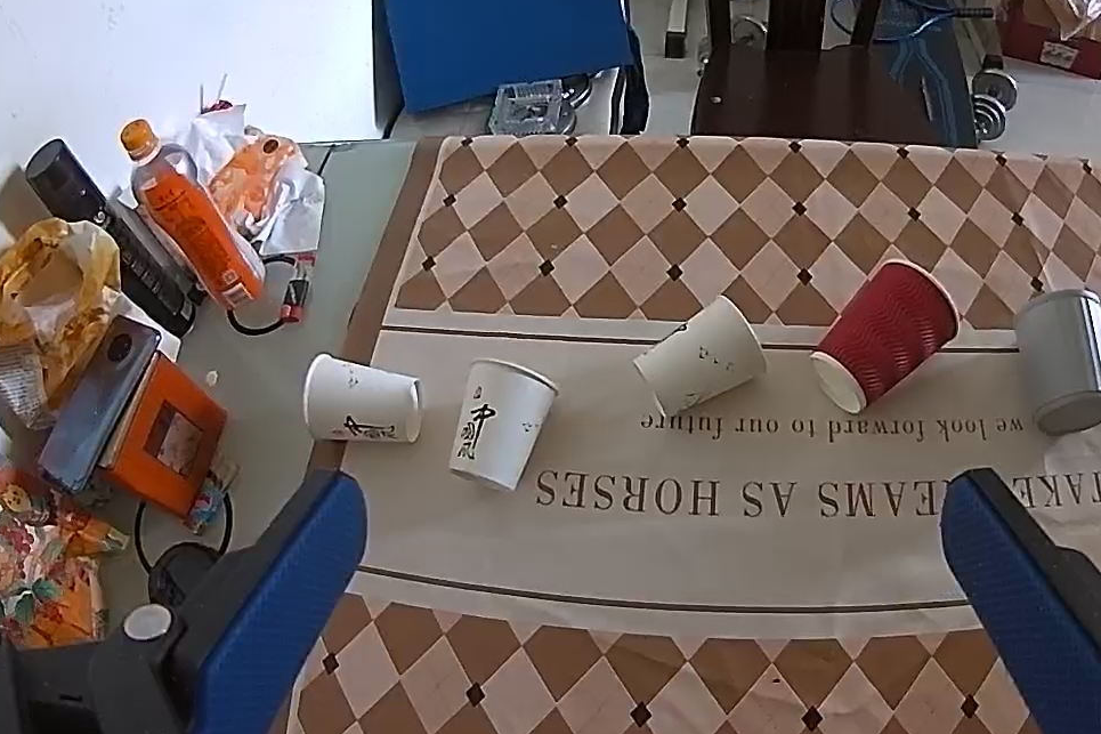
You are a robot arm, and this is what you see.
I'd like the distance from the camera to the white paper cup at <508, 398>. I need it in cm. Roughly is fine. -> about 53 cm
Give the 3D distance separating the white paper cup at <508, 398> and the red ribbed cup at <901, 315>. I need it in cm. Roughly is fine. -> about 32 cm
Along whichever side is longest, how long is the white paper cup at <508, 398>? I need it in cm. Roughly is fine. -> about 9 cm
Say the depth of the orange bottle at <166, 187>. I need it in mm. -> about 526 mm
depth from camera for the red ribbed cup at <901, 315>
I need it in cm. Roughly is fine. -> about 54 cm
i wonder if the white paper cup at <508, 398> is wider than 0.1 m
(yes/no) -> no
